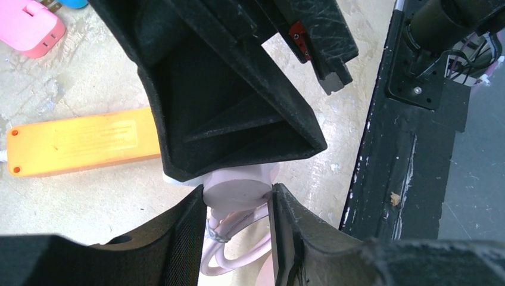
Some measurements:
Please estimate how far the orange plastic power strip lies ahead of the gripper tips along its pointing axis. No need to be exact. 9 centimeters.
Could you tell me how far to the left or right the orange plastic power strip is from the fingers? No need to be exact. Looks like 16 centimeters left.
